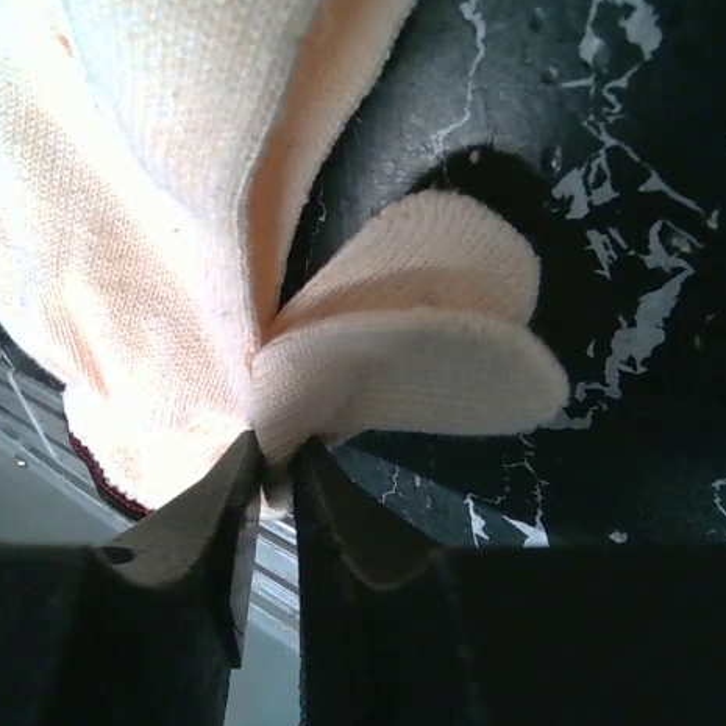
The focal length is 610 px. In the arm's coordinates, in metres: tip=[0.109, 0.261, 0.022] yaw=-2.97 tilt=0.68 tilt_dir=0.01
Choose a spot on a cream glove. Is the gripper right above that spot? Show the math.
Cream glove: at (142, 130)
Going straight down, the gripper lands at: (304, 418)
Gap right in the image ≈ -0.010 m
Gap up in the image ≈ 0.081 m
Image right, in the arm's axes = (cos(yaw), sin(yaw)) = (cos(-2.97), sin(-2.97)) = (-0.985, -0.171)
Image up, in the arm's axes = (-sin(yaw), cos(yaw)) = (0.171, -0.985)
Move = gap right × image right + gap up × image up = -0.010 × (-0.985, -0.171) + 0.081 × (0.171, -0.985) = (0.024, -0.078) m
Target = tip + move = (0.109, 0.261) + (0.024, -0.078) = (0.133, 0.183) m
Distance to move = √(0.024² + (-0.078)²) = 0.082 m
Lined up (within 0.02 m)? 0.082 ≥ 0.02, so no
